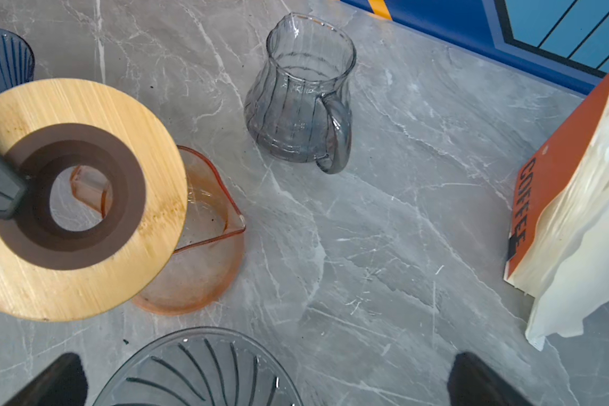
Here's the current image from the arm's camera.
Query: Is the gripper going to be short of the white paper coffee filters at column 603, row 211 even after moving 80 mm in the direction it points?
Result: yep
Query: how far left-right is the white paper coffee filters at column 603, row 211 relative to the hand
In millimeters, please. Digits only. Count left as positive.
Result: -232
